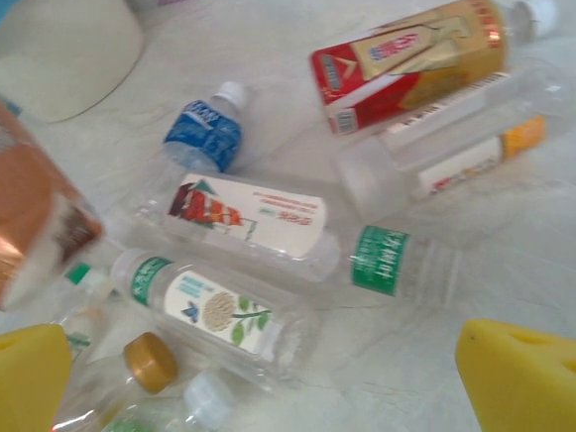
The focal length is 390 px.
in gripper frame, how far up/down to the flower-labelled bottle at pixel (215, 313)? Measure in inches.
Down: 3.9 inches.
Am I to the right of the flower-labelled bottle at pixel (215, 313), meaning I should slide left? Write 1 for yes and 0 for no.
1
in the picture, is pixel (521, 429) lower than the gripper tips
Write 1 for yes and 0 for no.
1.
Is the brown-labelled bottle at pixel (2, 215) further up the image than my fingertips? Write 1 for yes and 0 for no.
1.
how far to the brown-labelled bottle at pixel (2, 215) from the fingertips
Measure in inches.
4.6 inches.
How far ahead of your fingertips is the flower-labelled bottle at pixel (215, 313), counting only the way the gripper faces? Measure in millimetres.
116 millimetres.
